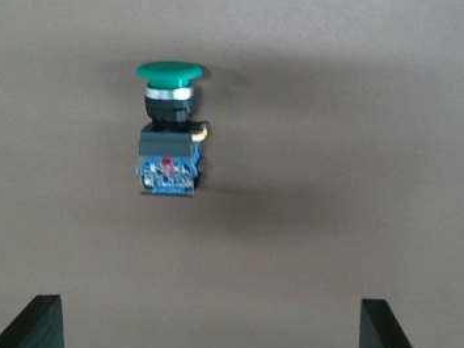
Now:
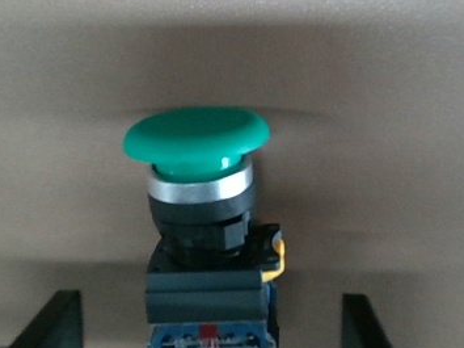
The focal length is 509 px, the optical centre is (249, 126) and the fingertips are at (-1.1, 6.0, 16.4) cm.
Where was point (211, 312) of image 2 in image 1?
[168, 152]
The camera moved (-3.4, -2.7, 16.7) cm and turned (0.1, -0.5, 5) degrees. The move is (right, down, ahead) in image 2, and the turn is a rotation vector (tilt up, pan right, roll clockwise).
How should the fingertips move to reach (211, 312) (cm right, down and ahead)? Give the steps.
Same point in image 1: (168, 152)
Lens distortion: small
With the camera's turn undone = (168, 152) rotated by (-0.1, 0.5, -5) degrees = (175, 160)
Shift in y = 160 − 312 = -152 px
Pixels from centre = 160 − 126 = 34 px
Depth = (focal length × move down − pixels from centre × move ahead) / shift = (509 × (-2.7) − 34 × 16.7) / (-152) = (-1374.3 − 567.8) / (-152) = -1942.1 / (-152) = 12.8 cm
Right of the camera = (x − centre x) × depth / focal length = (211 − 249) × 12.8 / 509 = -1.0 cm
Down from the camera = (y − centre y) × depth / focal length = (312 − 126) × 12.8 / 509 = 4.7 cm
Offset = (right, down, depth) − fingertips = (-1.0, 4.7, 12.8) − (-1.1, 6.0, 16.4) = (0.1, -1.3, -3.6) cm
Between the fingers? maybe
